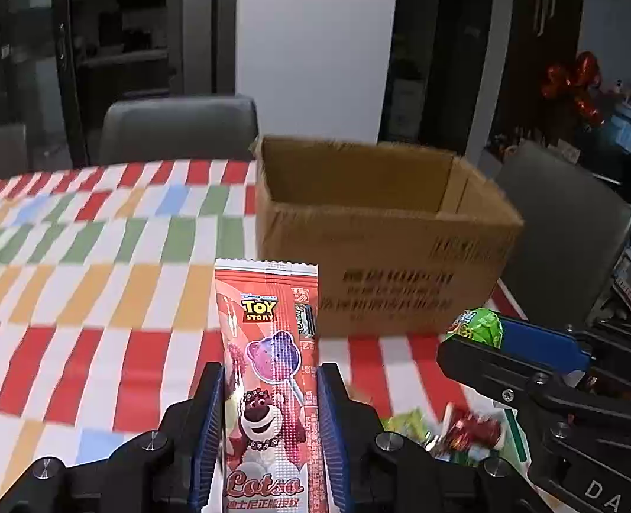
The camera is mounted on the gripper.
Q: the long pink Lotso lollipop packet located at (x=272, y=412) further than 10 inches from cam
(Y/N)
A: N
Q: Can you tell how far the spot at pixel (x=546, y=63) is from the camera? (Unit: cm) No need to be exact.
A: 190 centimeters
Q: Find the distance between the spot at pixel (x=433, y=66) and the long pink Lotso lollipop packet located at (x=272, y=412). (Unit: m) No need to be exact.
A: 3.69 meters
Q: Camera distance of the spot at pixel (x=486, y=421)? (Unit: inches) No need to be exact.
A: 11 inches
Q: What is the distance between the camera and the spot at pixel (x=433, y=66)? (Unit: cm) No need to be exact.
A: 305 centimeters
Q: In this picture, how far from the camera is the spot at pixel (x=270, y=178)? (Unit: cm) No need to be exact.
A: 38 centimeters
